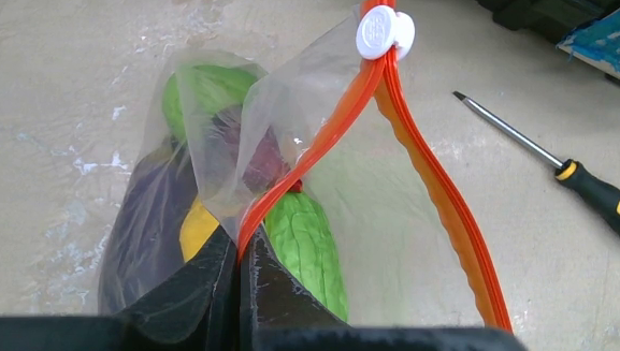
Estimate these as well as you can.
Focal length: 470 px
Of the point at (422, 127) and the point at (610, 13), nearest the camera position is the point at (610, 13).
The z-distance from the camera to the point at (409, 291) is 363 mm.
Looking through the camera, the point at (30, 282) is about 332 mm away.
